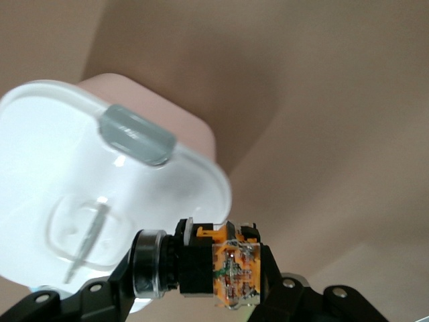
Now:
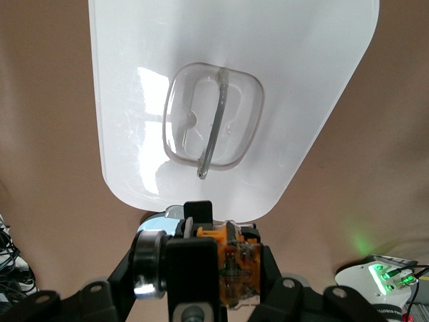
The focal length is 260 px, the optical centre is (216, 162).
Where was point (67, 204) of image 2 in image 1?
out of view
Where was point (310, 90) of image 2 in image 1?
hidden
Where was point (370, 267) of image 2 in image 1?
out of view
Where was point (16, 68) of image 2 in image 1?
out of view
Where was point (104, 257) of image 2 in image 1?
out of view
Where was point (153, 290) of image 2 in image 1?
moved
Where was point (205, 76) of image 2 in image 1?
[89, 205]
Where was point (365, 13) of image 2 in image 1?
[220, 206]
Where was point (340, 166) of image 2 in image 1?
hidden
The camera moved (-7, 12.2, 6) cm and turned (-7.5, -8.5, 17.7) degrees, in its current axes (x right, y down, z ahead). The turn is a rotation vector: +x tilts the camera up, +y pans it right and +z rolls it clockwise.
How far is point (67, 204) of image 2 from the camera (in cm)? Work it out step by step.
Same point in image 1: out of view, so can't triangulate
Estimated depth ~ 61.0 cm
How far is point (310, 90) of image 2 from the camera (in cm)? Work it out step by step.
Same point in image 1: hidden, so can't triangulate
Estimated depth ~ 25.4 cm
